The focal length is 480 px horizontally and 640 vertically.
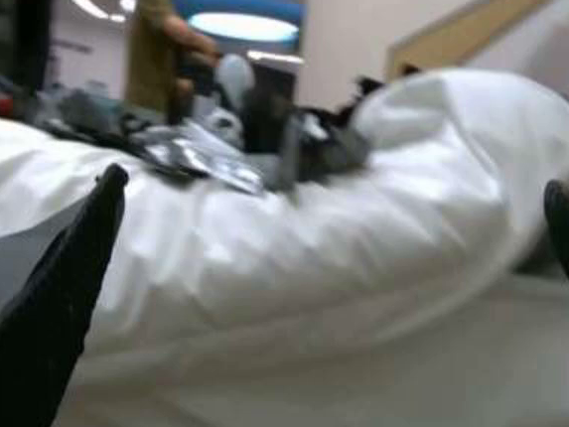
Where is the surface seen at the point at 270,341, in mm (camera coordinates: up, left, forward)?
(-86, 13, 441)

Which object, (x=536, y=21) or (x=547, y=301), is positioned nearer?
(x=547, y=301)

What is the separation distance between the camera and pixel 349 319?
0.462 metres

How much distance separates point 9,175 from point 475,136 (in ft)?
1.651

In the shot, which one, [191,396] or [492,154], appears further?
[492,154]

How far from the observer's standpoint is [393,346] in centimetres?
49.3

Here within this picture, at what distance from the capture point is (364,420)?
494 millimetres

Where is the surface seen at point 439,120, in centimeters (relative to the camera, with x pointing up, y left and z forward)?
(9.7, -21.4, 66.3)

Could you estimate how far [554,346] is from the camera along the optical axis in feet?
1.846

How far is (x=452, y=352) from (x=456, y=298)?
52mm

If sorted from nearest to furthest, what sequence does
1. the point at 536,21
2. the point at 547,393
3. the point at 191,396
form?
the point at 191,396 < the point at 547,393 < the point at 536,21

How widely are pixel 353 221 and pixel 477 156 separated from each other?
0.203 m

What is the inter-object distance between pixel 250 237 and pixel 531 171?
0.356m

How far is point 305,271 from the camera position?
0.433m

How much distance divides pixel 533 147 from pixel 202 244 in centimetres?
41.8

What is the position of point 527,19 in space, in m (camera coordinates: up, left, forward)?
(0.418, -0.697, 1.357)

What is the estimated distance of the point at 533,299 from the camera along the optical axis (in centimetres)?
56.7

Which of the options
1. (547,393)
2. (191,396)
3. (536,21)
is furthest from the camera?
(536,21)

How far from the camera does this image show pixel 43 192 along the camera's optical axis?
44.5 cm

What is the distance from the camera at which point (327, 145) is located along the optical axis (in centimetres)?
53.3

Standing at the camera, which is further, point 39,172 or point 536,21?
point 536,21

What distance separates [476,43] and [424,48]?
0.460 m

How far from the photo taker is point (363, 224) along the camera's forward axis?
0.464 metres
